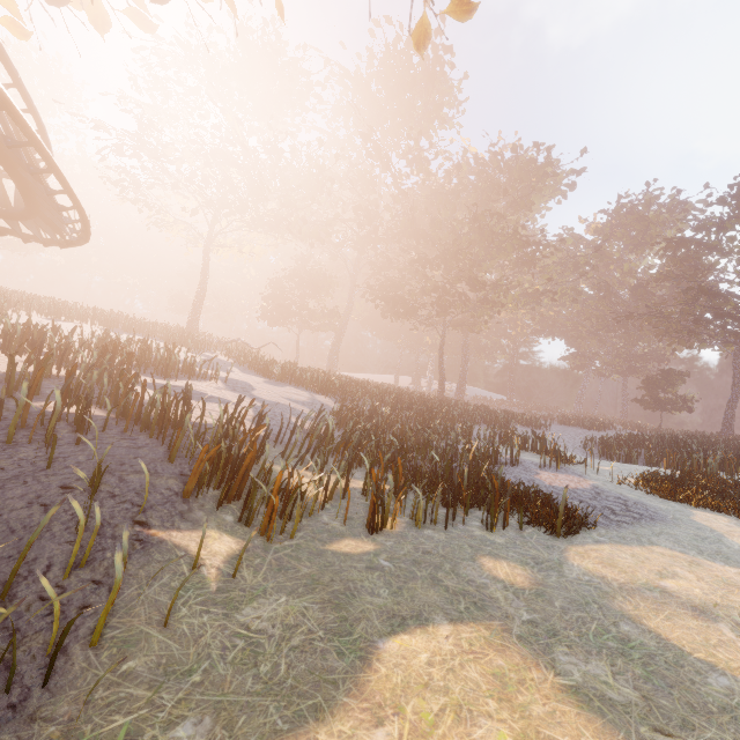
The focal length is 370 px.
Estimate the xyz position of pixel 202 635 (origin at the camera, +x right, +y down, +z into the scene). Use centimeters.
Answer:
(-161, 256, 357)

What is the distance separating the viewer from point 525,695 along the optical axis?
3.44m

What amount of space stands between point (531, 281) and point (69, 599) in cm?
5174

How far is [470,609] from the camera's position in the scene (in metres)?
4.71

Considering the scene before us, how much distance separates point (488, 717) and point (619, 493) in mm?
11117

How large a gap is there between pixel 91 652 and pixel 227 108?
36454mm

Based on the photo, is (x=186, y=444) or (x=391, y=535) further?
(x=186, y=444)

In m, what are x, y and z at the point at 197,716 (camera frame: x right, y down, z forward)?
(-1.30, 2.61, 2.79)

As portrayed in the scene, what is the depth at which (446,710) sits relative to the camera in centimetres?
319

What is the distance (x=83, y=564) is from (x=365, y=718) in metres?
3.22

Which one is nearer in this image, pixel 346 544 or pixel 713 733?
pixel 713 733

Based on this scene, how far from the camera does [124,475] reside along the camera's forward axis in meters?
5.88

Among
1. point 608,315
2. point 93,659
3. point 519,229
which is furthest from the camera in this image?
point 608,315

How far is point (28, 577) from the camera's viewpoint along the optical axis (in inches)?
141

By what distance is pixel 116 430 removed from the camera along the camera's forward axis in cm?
747

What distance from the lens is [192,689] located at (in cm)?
300

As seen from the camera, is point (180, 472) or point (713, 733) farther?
point (180, 472)

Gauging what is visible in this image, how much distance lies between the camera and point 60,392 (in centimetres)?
630

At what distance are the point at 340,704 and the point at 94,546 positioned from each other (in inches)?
128

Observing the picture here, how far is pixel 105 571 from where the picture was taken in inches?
157

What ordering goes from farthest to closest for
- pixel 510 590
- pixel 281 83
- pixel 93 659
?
pixel 281 83, pixel 510 590, pixel 93 659

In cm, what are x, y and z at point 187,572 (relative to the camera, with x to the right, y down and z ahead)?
(-216, 241, 439)

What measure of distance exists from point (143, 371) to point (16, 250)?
51168 millimetres
